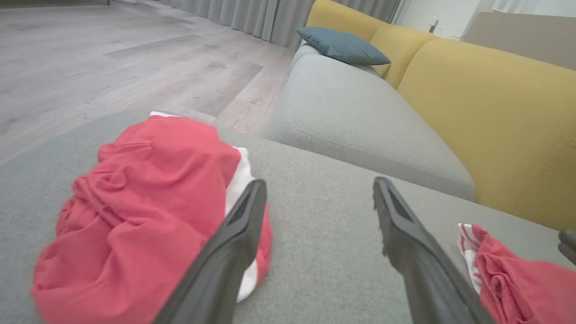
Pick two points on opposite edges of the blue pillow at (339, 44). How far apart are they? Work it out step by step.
Real size ≈ 64.5 cm
Opposite edges: (297, 31), (391, 62)
Apparent size = √((391 − 297)² + (62 − 31)²) = 99 px
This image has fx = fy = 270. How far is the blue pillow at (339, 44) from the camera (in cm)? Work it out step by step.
Depth = focal length × real size ÷ apparent size = 270 × 64.5 ÷ 99 = 175.9 cm
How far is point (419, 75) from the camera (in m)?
1.375
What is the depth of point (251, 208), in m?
0.087
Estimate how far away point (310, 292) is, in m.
0.224
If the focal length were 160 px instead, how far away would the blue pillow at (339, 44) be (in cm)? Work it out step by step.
Depth = focal length × real size ÷ apparent size = 160 × 64.5 ÷ 99 = 104.2 cm
